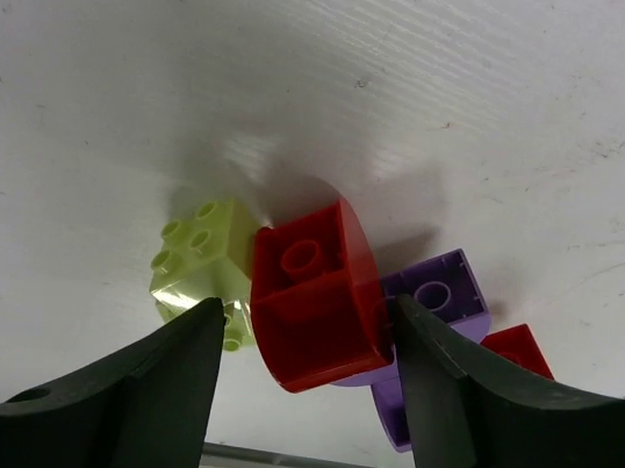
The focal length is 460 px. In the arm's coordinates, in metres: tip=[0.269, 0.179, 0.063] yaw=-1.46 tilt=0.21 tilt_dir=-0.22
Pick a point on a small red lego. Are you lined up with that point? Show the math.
Small red lego: at (317, 297)
Where the gripper would land: (308, 305)
Offset right in the picture ≈ 0.003 m
Offset up in the picture ≈ 0.016 m
Picture right, in the arm's axes = (cos(yaw), sin(yaw)) = (cos(-1.46), sin(-1.46)) = (0.111, -0.994)
Picture up, in the arm's axes = (-sin(yaw), cos(yaw)) = (0.994, 0.111)
Move = offset right * picture right + offset up * picture up = 0.003 * (0.111, -0.994) + 0.016 * (0.994, 0.111) = (0.016, -0.001) m
New position = tip + move = (0.269, 0.179) + (0.016, -0.001) = (0.285, 0.178) m
Length of the move = sqrt(0.016^2 + (-0.001)^2) = 0.016 m
Lined up (within 0.02 m)? 0.016 < 0.02, so yes
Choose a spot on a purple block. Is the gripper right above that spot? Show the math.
Purple block: at (387, 390)
Where the gripper would land: (308, 305)
Offset right in the picture ≈ 0.027 m
Offset up in the picture ≈ -0.039 m
Picture right, in the arm's axes = (cos(yaw), sin(yaw)) = (cos(-1.46), sin(-1.46)) = (0.111, -0.994)
Picture up, in the arm's axes = (-sin(yaw), cos(yaw)) = (0.994, 0.111)
Move = offset right * picture right + offset up * picture up = 0.027 * (0.111, -0.994) + (-0.039) * (0.994, 0.111) = (-0.036, -0.031) m
New position = tip + move = (0.269, 0.179) + (-0.036, -0.031) = (0.233, 0.148) m
Length of the move = sqrt((-0.036)^2 + (-0.031)^2) = 0.048 m
Lined up (within 0.02 m)? 0.048 >= 0.02, so no
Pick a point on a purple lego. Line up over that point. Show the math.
Purple lego: at (442, 283)
Where the gripper would land: (308, 305)
Offset right in the picture ≈ 0.046 m
Offset up in the picture ≈ -0.002 m
Picture right, in the arm's axes = (cos(yaw), sin(yaw)) = (cos(-1.46), sin(-1.46)) = (0.111, -0.994)
Picture up, in the arm's axes = (-sin(yaw), cos(yaw)) = (0.994, 0.111)
Move = offset right * picture right + offset up * picture up = 0.046 * (0.111, -0.994) + (-0.002) * (0.994, 0.111) = (0.003, -0.046) m
New position = tip + move = (0.269, 0.179) + (0.003, -0.046) = (0.272, 0.133) m
Length of the move = sqrt(0.003^2 + (-0.046)^2) = 0.046 m
Lined up already (within 0.02 m)? 0.046 >= 0.02, so no
